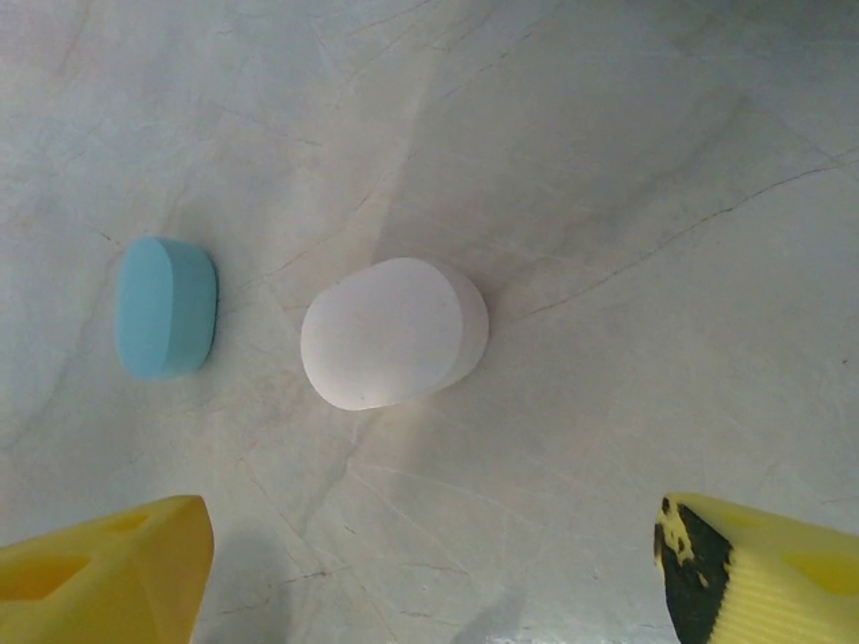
Q1. Distance from the jaw tips to the white oval case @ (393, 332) along the approach axis? Report lengths in centimetres. Format: JSON
A1. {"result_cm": 6.5}

Q2. Tell me the sideways distance I'd have to cover to line up with the white oval case. Report lengths in centimetres. Format: JSON Count right as positive.
A2. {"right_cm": -1.0}

